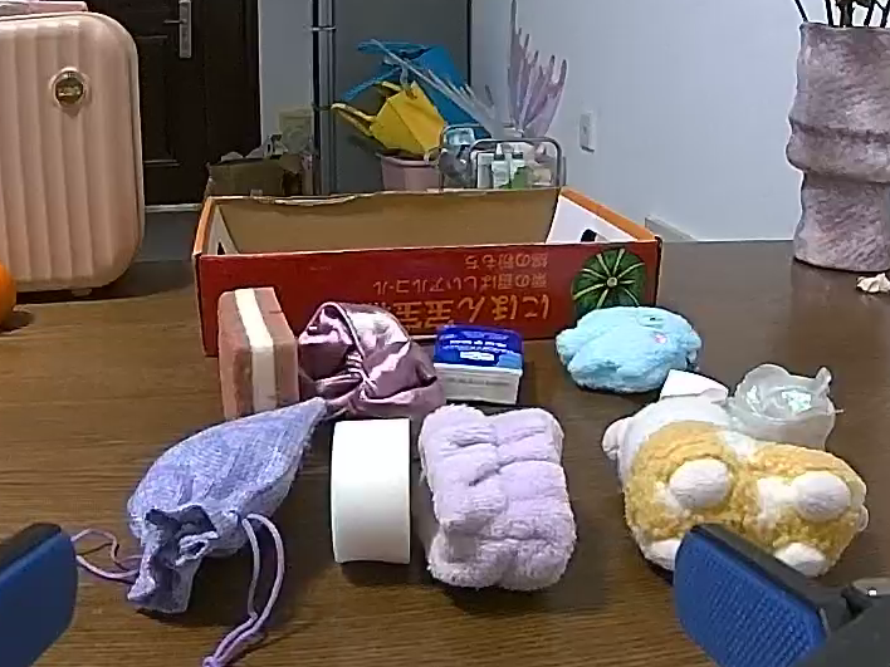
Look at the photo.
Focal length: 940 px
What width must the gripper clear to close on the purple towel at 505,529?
0.051 meters

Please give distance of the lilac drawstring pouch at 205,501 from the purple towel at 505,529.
0.111 meters

